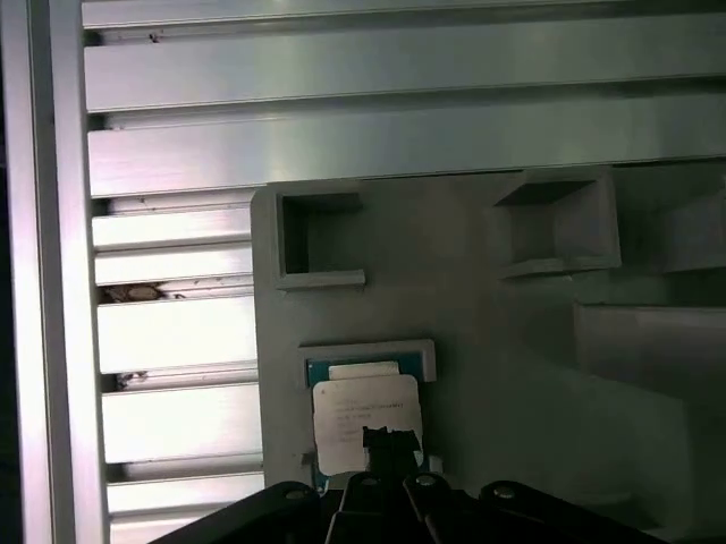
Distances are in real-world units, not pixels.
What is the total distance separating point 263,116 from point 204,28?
0.051 m

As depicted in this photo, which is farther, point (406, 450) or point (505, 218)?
point (505, 218)

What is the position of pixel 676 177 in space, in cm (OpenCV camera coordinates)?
(14.6, -4.7, 20.6)

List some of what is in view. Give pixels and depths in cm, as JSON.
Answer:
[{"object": "chip", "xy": [363, 409], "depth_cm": 18.1}]

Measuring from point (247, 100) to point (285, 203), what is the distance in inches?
2.87

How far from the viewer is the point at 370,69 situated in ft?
0.684

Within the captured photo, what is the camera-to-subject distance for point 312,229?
0.654 feet

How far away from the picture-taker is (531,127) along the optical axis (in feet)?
0.686

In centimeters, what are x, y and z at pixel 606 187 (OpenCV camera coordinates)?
(8.9, -3.3, 16.3)

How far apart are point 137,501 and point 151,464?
0.67 inches

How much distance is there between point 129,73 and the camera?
205 millimetres

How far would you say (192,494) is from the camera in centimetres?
20.0

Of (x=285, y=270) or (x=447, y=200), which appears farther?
(x=447, y=200)

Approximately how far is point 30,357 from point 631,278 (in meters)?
0.273

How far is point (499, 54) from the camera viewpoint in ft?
0.690

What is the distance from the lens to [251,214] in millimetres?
200

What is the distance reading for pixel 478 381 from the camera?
7.79 inches
